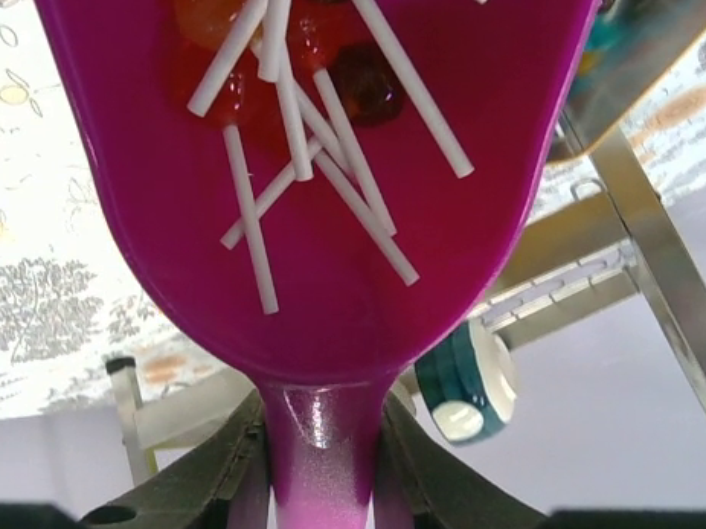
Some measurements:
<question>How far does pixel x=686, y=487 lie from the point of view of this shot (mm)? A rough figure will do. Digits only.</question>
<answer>567</answer>
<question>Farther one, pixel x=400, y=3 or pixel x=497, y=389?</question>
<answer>pixel x=497, y=389</answer>
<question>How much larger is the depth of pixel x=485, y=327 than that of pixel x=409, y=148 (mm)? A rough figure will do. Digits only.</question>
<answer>445</answer>
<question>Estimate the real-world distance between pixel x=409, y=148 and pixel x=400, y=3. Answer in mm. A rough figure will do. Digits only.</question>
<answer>19</answer>
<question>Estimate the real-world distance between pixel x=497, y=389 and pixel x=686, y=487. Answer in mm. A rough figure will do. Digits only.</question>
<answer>240</answer>
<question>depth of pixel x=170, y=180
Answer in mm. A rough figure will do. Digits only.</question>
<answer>83</answer>
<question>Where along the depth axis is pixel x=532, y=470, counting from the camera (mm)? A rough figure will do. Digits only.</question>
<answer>668</answer>
